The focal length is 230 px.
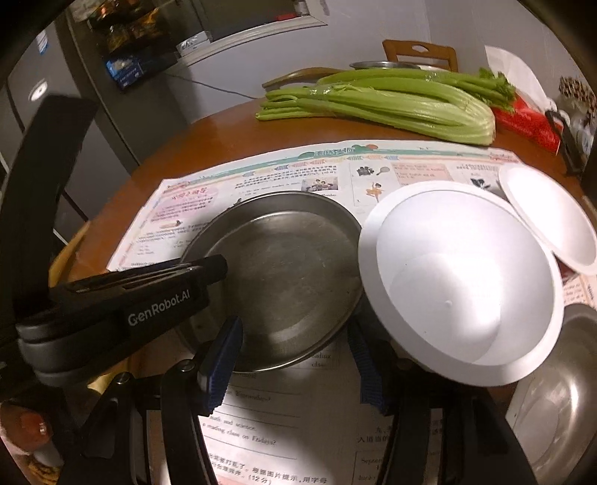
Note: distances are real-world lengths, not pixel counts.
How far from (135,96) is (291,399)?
118.9 cm

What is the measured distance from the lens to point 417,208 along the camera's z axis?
0.105 meters

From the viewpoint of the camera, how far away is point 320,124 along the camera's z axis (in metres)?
0.300

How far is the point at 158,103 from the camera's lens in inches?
31.39

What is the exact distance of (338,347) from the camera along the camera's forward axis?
0.385 ft

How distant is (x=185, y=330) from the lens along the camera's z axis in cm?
12.8

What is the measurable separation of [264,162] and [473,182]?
234 mm

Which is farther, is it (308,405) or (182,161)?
(182,161)

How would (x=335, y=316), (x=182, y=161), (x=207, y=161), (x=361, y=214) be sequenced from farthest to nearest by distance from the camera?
(x=182, y=161) > (x=207, y=161) > (x=361, y=214) > (x=335, y=316)

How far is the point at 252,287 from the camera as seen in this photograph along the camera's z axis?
0.503 ft

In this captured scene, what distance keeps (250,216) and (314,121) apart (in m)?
0.232

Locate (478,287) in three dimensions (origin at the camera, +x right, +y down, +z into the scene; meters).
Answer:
(0.115, 0.017, 0.109)

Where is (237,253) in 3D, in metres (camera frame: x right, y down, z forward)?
(-0.045, -0.005, 0.172)

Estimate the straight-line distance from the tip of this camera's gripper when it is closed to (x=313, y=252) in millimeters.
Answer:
51

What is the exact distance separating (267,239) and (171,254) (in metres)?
0.105

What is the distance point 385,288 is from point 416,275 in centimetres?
6.1

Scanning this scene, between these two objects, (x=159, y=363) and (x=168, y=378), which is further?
(x=159, y=363)

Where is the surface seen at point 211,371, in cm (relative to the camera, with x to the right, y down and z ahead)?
(-3.0, 4.0, 7.1)

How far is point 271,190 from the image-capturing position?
0.711 feet

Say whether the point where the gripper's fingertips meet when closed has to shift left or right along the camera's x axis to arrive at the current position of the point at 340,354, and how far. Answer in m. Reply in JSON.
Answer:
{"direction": "right", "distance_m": 0.023}

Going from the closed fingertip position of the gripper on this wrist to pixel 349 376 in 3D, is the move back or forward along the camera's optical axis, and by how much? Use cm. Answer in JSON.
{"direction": "back", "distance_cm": 2.2}

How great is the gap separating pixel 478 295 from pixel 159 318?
0.543 feet

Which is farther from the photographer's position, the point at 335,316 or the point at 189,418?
the point at 335,316

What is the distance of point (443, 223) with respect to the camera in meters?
0.109

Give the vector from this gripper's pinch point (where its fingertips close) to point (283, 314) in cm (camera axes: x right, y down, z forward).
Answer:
(-0.9, -0.4, 0.7)

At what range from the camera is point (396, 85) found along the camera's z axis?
224mm

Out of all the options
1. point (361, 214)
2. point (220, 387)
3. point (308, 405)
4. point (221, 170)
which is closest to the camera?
point (220, 387)
